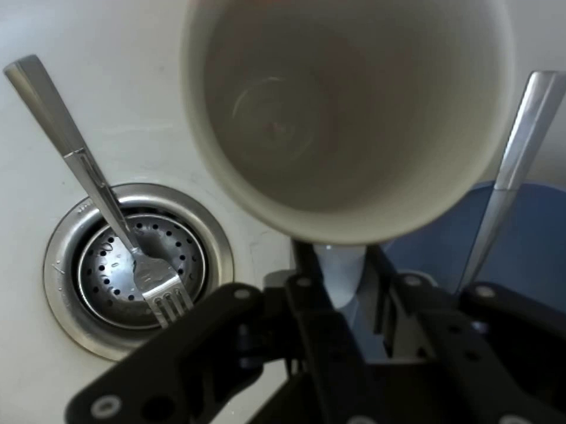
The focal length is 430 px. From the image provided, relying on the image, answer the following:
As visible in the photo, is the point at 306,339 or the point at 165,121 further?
the point at 165,121

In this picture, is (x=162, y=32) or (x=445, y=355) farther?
(x=162, y=32)

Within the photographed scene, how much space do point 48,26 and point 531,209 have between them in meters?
0.28

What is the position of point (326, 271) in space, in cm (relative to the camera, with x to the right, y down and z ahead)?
(1.5, 2.0, 14.8)

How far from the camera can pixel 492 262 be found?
0.894ft

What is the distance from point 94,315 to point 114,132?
0.368 feet

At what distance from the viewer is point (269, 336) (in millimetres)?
121

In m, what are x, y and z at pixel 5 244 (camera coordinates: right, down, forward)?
(-0.159, 0.018, 0.237)

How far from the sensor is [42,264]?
0.801 ft

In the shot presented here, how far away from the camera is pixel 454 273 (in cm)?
27.7

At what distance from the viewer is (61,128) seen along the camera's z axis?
0.24 m

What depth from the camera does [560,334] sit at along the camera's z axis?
10.5 centimetres

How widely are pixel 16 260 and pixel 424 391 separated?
0.24 meters

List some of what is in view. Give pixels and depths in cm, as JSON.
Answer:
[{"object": "fork", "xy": [99, 195], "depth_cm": 24.7}]

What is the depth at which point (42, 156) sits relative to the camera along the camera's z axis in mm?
237

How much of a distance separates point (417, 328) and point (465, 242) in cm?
18.6

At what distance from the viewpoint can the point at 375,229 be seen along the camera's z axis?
0.405 feet
